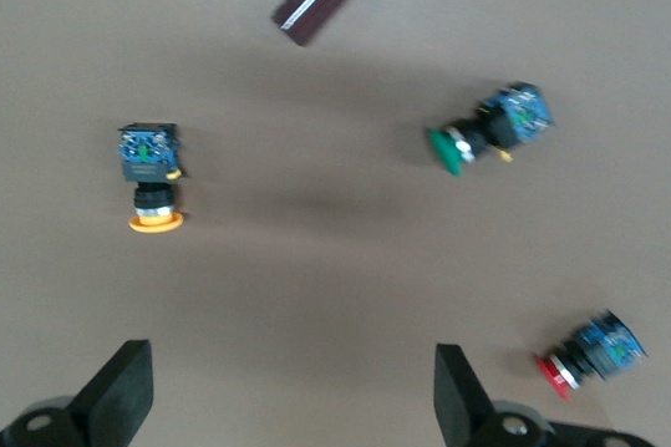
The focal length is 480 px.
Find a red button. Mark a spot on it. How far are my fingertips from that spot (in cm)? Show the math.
Where the fingertips would meet: at (297, 354), depth ≈ 16.4 cm
Red button: at (588, 351), depth ≈ 39.4 cm
Forward = object depth - fingertip depth = 39.4 - 16.4 = 23.0 cm
Right of the fingertips ≈ 22.4 cm
Down from the fingertips ≈ 8.3 cm
Total distance = √(forward² + right² + down²) = √(23.0² + 22.4² + 8.3²) = 33.2 cm
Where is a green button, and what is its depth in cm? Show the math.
Location: (488, 127)
Opposite edges: (440, 159), (545, 102)
Apparent size = √((545 - 440)² + (159 - 102)²) = 119 px
Actual size ≈ 8.1 cm
Depth = focal length × actual size / apparent size = 480 × 8.1 / 119 = 32.7 cm
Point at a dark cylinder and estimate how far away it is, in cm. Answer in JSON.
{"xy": [311, 3], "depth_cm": 31.2}
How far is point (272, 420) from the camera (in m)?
0.455
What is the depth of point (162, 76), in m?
0.353
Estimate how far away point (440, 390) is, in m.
0.138
